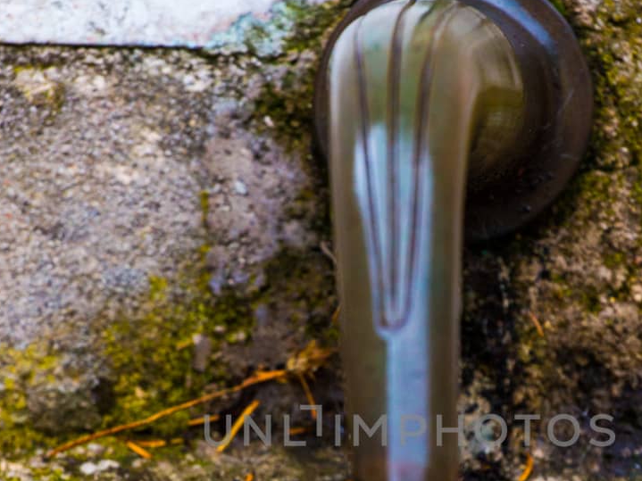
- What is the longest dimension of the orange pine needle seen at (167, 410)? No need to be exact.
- Approx. 7 centimetres.
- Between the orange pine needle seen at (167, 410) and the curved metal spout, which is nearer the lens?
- The curved metal spout.
